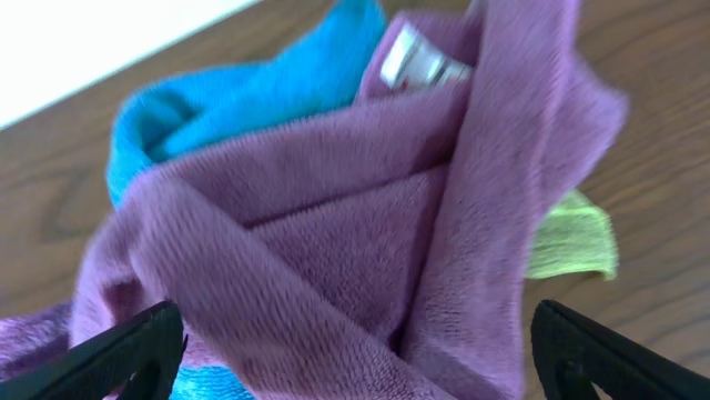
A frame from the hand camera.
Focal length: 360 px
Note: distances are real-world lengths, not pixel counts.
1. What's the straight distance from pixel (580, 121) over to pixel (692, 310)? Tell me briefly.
Approximately 12.5 centimeters.
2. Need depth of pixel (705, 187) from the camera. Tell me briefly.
It's about 18.4 centimeters away.
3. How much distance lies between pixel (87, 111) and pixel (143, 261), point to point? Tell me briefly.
roughly 22.0 centimeters
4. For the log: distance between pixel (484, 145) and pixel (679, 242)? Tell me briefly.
I get 14.6 centimeters.
